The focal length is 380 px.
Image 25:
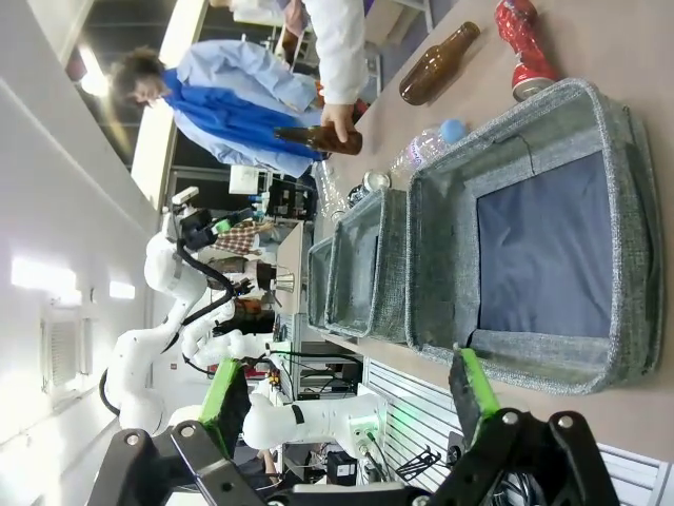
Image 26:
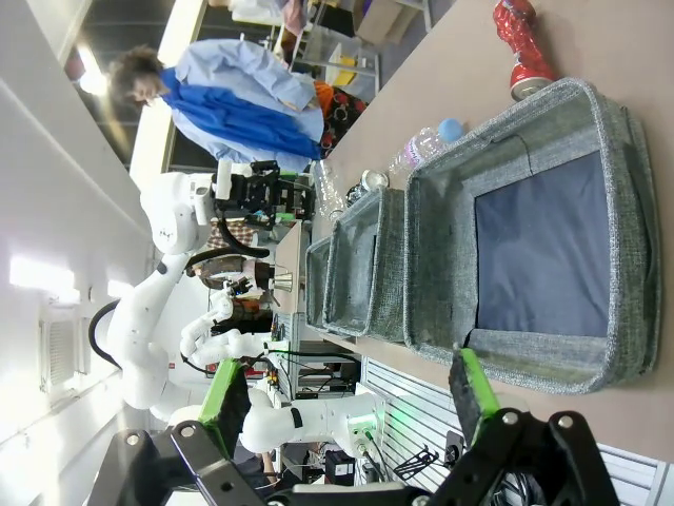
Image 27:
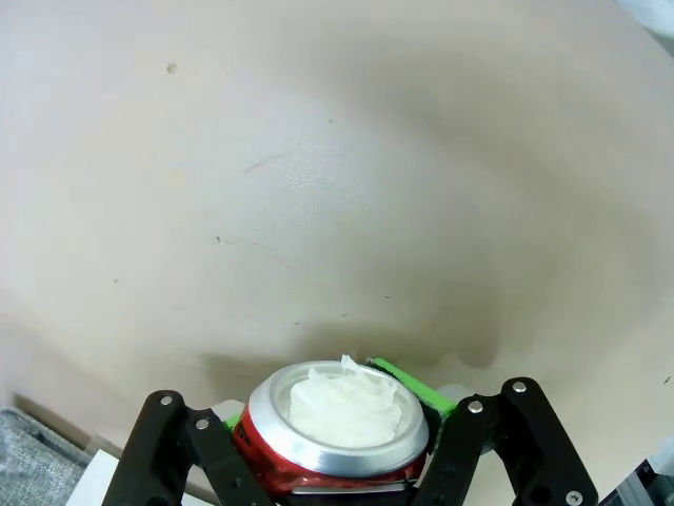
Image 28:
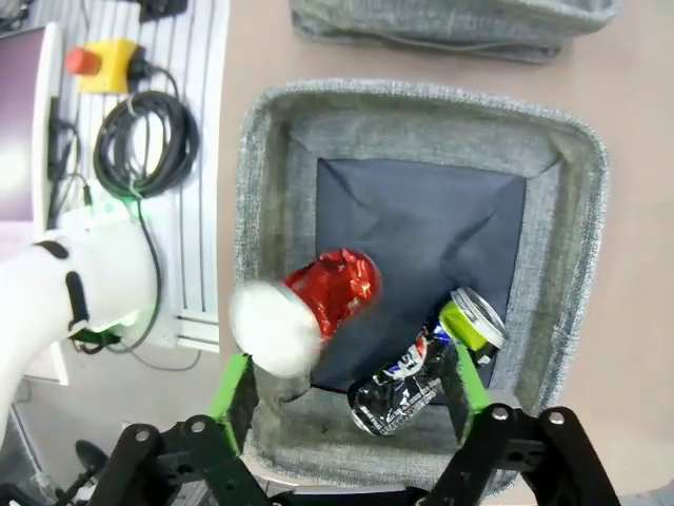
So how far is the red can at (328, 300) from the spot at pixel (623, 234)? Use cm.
25.9cm
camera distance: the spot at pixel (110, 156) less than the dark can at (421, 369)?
nope
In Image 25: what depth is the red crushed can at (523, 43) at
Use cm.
31.5cm
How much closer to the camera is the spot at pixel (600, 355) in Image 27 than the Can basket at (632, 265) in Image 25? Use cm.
6.1cm
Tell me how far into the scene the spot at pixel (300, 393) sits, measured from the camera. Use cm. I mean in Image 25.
241.6cm
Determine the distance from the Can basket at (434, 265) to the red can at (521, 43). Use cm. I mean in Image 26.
28.3cm
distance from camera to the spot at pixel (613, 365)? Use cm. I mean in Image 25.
18.3cm
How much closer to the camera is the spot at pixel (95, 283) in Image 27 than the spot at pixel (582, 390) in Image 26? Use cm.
5.4cm
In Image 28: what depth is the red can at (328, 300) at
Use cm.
24.6cm
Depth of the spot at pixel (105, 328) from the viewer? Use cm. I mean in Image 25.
356.6cm
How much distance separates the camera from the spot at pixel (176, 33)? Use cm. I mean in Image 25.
499.8cm
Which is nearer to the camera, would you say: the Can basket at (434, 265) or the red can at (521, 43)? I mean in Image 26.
the red can
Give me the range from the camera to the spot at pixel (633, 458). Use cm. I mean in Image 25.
30.3cm
